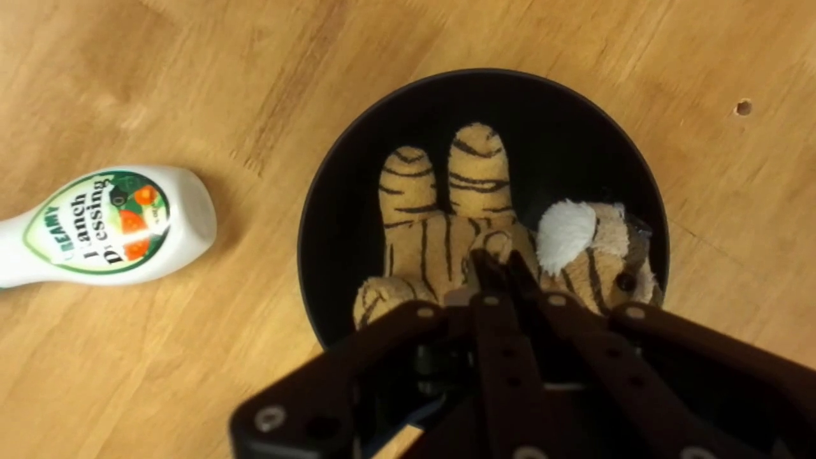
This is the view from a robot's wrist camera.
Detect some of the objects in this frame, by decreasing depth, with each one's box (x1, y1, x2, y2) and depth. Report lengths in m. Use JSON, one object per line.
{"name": "white ranch dressing bottle", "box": [0, 165, 217, 289], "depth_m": 0.230}
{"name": "black plate", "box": [298, 69, 669, 347], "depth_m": 0.227}
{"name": "tiger plush toy", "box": [353, 123, 662, 329], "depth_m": 0.163}

